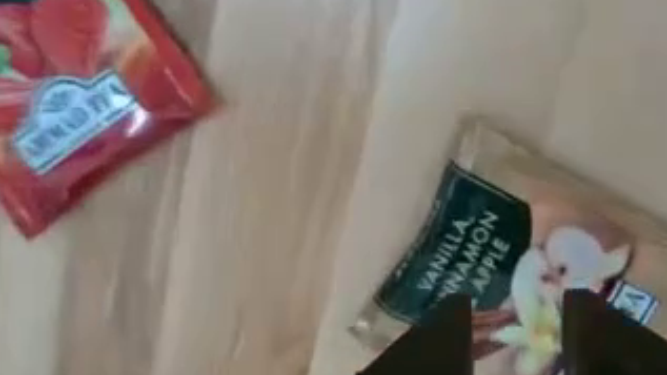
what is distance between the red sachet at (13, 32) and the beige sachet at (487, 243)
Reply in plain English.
Estimated: 0.128 meters.
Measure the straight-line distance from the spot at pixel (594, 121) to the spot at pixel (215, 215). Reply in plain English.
About 0.101 meters, straight-line.
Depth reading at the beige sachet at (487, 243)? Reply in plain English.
The camera is 0.170 meters from the beige sachet at (487, 243).
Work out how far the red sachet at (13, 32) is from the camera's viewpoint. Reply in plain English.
0.185 meters or so.
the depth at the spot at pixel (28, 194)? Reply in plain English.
Depth: 0.194 meters.
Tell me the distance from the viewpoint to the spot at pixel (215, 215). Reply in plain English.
The spot at pixel (215, 215) sits about 0.188 meters away.
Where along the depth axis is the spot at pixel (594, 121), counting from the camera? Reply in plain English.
Looks like 0.158 meters.
